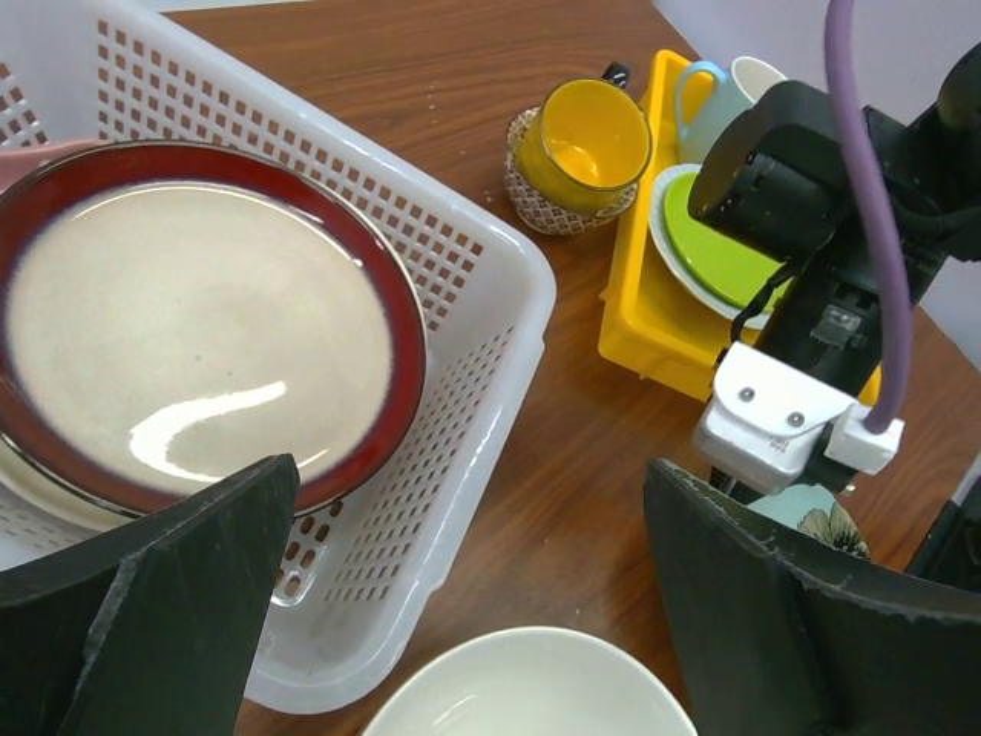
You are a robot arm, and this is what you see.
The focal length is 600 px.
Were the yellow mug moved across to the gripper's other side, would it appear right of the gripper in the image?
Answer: no
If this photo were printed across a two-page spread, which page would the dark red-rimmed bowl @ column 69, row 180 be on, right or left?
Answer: left
